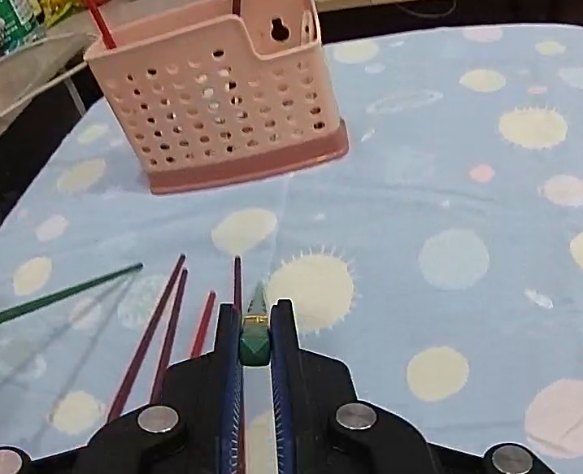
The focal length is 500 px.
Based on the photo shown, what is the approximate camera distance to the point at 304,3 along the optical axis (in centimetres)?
38.1

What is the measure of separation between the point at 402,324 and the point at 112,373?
0.193 m

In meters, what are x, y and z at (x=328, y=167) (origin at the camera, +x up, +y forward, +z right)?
(0.058, 0.415, 0.031)

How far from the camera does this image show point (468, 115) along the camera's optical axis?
41.9 centimetres

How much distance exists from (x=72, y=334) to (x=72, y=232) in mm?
124

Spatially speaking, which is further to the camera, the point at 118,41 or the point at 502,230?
the point at 118,41

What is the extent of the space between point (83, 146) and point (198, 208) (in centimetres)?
23.5

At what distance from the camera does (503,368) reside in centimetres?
25.6

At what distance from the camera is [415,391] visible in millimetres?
264

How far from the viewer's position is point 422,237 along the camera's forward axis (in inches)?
13.26

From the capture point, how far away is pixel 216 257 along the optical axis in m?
0.376

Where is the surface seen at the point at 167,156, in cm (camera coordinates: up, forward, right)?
(6.9, 42.5, -10.7)

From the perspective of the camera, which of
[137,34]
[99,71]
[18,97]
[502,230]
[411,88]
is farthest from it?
[18,97]

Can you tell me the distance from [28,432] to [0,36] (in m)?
0.799

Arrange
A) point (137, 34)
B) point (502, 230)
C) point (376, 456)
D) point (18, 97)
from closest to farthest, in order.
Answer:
point (376, 456) < point (502, 230) < point (137, 34) < point (18, 97)

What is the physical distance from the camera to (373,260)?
1.098ft

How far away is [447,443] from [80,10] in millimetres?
1037

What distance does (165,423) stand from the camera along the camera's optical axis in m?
0.071

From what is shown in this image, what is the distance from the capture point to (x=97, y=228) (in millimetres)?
439

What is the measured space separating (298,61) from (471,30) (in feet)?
0.950

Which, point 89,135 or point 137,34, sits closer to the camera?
point 137,34

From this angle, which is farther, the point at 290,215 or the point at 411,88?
the point at 411,88

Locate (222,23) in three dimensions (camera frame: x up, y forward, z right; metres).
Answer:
(0.152, 0.334, -0.048)
